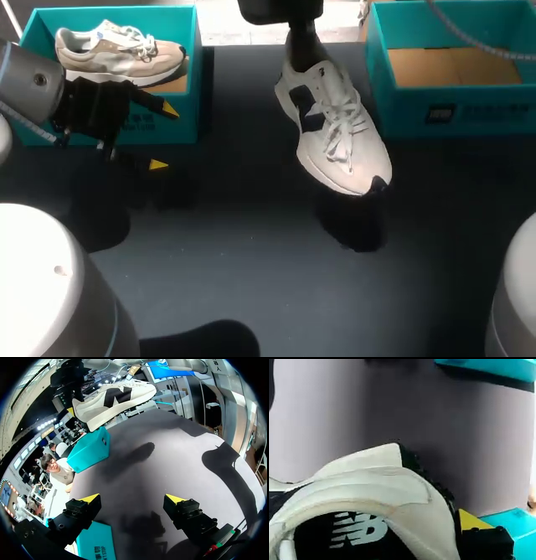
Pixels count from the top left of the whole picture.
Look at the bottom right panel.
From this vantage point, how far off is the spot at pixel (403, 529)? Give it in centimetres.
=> 7 centimetres.
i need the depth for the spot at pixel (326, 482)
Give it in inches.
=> 3 inches.
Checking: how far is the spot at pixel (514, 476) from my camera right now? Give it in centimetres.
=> 45 centimetres.
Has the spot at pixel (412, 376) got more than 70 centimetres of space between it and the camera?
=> No.
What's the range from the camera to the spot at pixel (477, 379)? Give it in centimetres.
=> 39 centimetres.
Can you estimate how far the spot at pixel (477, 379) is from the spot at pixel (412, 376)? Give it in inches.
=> 7 inches.
